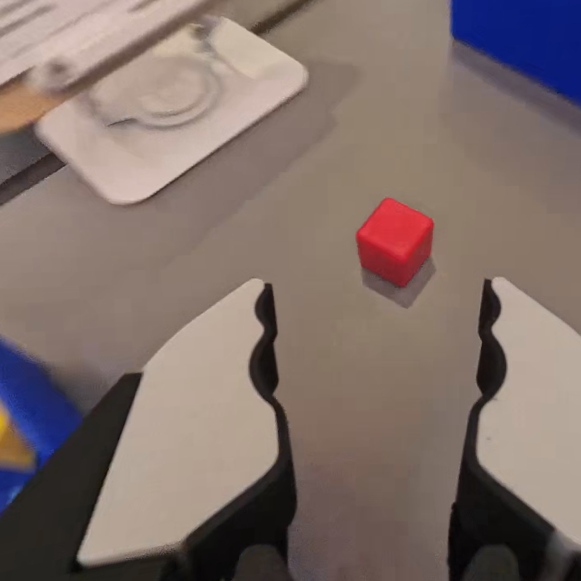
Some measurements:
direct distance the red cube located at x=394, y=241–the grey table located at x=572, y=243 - 14.6 cm
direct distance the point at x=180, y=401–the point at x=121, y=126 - 44.2 cm
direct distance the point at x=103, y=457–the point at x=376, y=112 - 41.0 cm
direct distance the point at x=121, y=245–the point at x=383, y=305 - 22.3 cm
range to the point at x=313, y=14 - 51.1 cm
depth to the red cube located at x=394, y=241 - 30.3 cm
